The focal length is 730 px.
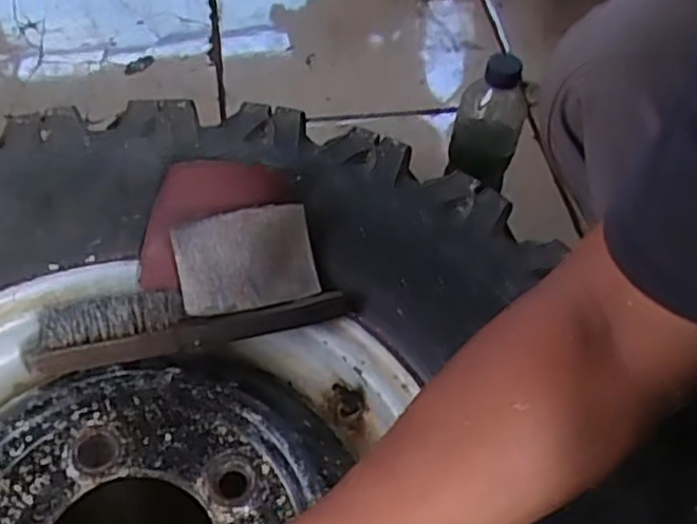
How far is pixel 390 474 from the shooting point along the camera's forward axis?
33.9 centimetres

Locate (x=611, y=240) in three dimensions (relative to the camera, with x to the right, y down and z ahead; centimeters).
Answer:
(11.8, -1.0, 32.4)

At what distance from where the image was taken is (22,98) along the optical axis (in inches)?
37.05

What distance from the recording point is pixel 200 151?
23.66 inches

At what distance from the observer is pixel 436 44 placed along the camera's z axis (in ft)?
3.42

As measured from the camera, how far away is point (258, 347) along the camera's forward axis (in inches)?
21.86

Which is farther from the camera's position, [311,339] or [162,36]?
[162,36]

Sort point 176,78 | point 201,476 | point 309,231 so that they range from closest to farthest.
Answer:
point 201,476 < point 309,231 < point 176,78

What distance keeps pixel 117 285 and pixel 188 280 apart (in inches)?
2.73

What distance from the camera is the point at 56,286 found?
1.811 ft

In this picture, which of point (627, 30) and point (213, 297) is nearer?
point (627, 30)

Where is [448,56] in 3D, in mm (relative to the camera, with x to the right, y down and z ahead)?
(139, -287, 1013)

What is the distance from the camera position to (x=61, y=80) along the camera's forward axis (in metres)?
0.94

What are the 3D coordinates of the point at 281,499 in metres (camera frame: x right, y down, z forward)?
(-0.045, 0.160, 0.489)

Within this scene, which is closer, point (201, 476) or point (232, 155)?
point (201, 476)

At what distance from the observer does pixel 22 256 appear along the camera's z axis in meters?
0.54

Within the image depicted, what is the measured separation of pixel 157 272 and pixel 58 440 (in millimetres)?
139

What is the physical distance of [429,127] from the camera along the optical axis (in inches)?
36.08

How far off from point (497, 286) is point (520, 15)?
68.6 centimetres

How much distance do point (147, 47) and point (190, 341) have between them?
25.97 inches

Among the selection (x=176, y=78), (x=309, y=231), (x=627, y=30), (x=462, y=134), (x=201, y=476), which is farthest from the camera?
(x=176, y=78)

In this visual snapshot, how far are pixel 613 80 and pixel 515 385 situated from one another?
18.3 centimetres
